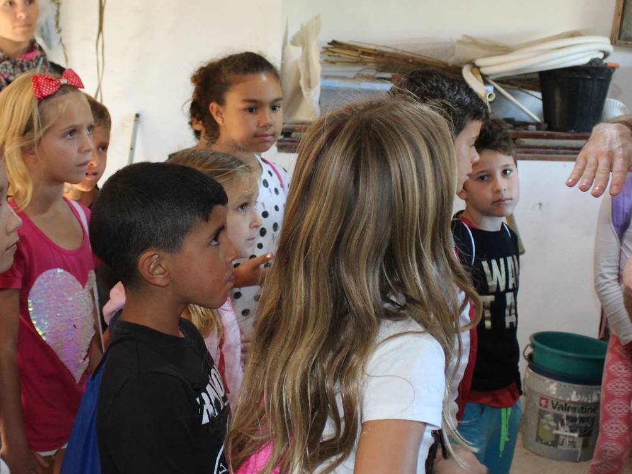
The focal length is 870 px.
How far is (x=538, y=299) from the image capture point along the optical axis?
4.60 metres

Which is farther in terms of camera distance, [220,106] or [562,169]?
[562,169]

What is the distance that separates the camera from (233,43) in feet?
14.8

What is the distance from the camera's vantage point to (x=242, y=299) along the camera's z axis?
255 cm

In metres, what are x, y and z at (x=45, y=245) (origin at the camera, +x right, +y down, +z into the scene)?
(-0.70, 0.02, 2.21)

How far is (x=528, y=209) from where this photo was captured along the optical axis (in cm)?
453

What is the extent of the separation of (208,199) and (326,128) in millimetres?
442

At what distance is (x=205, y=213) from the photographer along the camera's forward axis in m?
1.78

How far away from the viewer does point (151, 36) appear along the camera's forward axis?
453 cm

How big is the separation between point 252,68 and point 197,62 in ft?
5.96

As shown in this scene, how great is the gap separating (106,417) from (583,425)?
2576mm

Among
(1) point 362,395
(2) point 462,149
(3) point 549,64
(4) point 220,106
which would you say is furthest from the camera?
(3) point 549,64

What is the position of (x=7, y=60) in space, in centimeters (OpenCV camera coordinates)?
(-134, -77, 368)

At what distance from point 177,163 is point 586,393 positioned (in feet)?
7.08

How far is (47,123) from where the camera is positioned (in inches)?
92.3

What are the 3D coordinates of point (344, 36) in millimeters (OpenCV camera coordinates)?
(165, -1176, 5030)

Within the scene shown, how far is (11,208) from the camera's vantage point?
1926 millimetres

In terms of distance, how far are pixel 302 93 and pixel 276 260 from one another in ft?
10.6

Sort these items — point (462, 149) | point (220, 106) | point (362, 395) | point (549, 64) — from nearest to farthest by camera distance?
point (362, 395) < point (462, 149) < point (220, 106) < point (549, 64)

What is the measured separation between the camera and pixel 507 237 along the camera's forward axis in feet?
8.97

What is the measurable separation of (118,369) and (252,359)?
268 mm

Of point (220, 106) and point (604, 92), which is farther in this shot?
point (604, 92)

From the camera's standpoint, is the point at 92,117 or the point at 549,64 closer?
the point at 92,117
